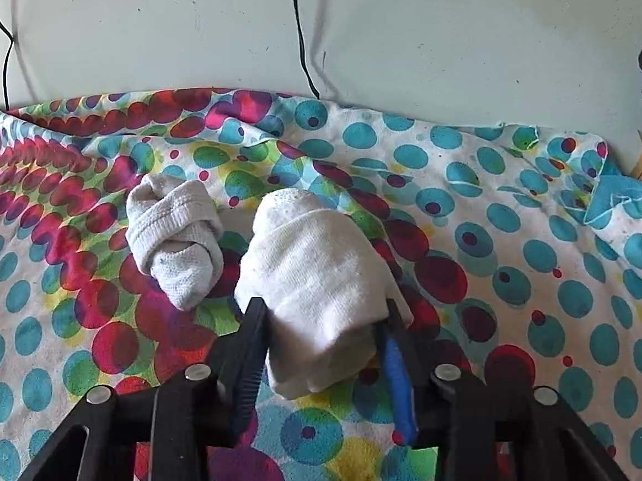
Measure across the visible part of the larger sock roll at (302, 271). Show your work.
Real size ≈ 8.0 cm
Edges: (265, 195), (353, 375)
Size in pixels = √((353 − 265)² + (375 − 195)²) = 200 px
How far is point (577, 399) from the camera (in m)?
0.114
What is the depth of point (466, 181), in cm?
21.2
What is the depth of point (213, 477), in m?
0.101
